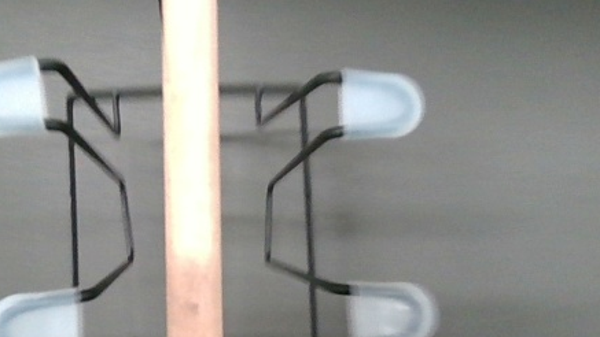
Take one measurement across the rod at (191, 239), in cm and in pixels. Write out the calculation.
Actual size ≈ 1.4 cm
Edge pixels: (165, 240), (222, 239)
Size in the image = √((222 − 165)² + (240 − 239)²) = 57 px
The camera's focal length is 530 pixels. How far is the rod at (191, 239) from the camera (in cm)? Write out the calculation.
Depth = focal length × actual size ÷ size in the image = 530 × 1.4 ÷ 57 = 13.0 cm
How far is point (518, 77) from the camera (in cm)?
38.0
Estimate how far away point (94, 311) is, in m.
0.397
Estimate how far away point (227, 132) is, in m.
0.386
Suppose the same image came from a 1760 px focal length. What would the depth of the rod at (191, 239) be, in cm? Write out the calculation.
Depth = focal length × actual size ÷ size in the image = 1760 × 1.4 ÷ 57 = 43.2 cm
